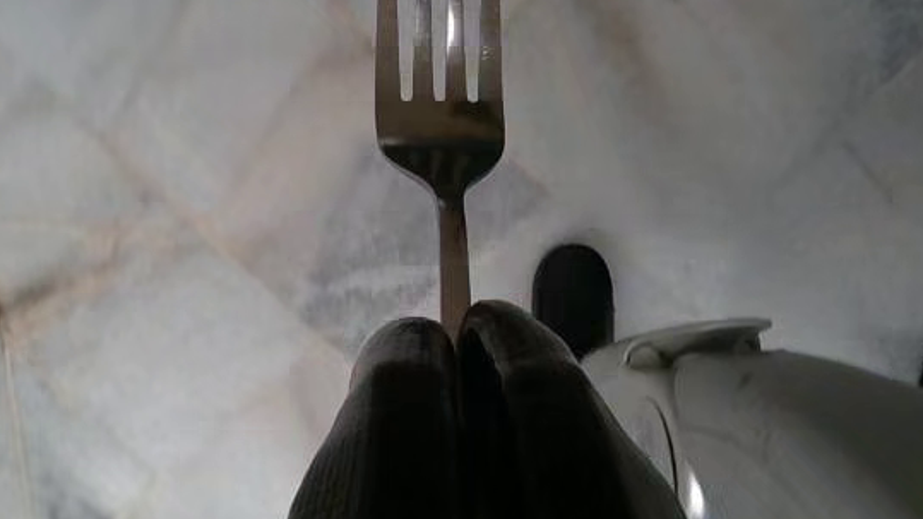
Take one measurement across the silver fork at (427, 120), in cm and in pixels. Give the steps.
Physical size ≈ 2.2 cm
Endpoints: (377, 120), (502, 120)
Size in pixels = 502 - 377 = 125 px
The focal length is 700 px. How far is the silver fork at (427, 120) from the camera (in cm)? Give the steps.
Distance from the camera = focal length × physical size / size in pixels = 700 × 2.2 / 125 = 12.3 cm
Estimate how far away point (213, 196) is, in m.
0.714
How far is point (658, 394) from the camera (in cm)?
30.1
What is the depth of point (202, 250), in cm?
71.8
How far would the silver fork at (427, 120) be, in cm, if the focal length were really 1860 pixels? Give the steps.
Distance from the camera = focal length × physical size / size in pixels = 1860 × 2.2 / 125 = 32.7 cm
